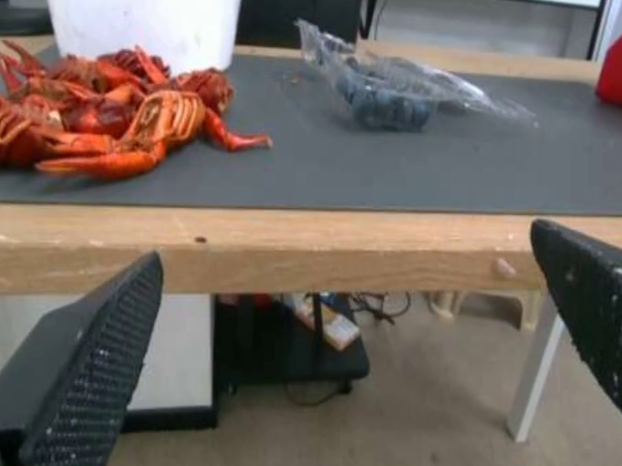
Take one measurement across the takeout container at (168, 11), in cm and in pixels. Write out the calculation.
Real size ≈ 18.7 cm
Opposite edges: (48, 1), (237, 18)
Apparent size = √((237 - 48)² + (18 - 1)²) = 190 px
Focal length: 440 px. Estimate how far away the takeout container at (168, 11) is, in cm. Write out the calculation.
Depth = focal length × real size / apparent size = 440 × 18.7 / 190 = 43.3 cm
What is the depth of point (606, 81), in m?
0.595
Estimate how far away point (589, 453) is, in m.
1.180
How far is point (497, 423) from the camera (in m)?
1.230
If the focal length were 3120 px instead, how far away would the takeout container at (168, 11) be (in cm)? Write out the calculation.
Depth = focal length × real size / apparent size = 3120 × 18.7 / 190 = 307.1 cm
